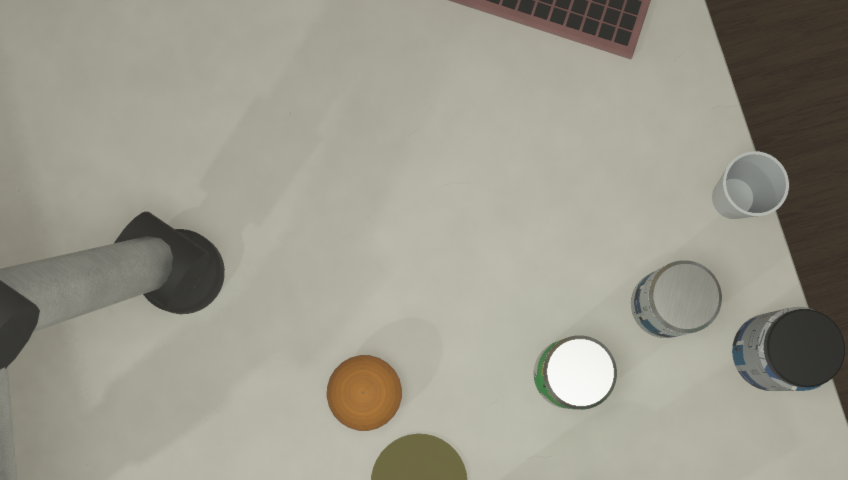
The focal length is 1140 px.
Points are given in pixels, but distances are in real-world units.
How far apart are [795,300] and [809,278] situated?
99.9 centimetres

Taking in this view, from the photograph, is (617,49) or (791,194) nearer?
(617,49)

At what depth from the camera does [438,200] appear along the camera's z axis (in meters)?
1.271

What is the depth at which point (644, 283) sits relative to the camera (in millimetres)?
1196

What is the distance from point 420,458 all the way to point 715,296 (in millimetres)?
357

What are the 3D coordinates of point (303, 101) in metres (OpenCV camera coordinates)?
(-0.136, -0.156, 1.286)

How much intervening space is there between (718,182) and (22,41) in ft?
2.606

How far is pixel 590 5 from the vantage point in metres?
1.284

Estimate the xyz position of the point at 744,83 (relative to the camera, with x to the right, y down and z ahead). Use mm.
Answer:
(633, -309, 2250)

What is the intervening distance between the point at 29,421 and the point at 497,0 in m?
0.695

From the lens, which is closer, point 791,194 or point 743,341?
point 743,341

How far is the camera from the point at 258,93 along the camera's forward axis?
1288 millimetres

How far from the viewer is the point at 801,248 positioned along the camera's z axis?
7.237 feet

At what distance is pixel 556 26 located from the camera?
4.211 feet

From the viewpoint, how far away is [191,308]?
1223mm

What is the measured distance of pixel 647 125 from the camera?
1283mm

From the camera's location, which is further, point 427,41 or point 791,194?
point 791,194

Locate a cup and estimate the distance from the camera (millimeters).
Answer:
[751,186], 1264 millimeters

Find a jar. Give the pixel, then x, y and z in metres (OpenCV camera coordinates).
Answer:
(788, 350), at (0.360, 0.109, 1.126)
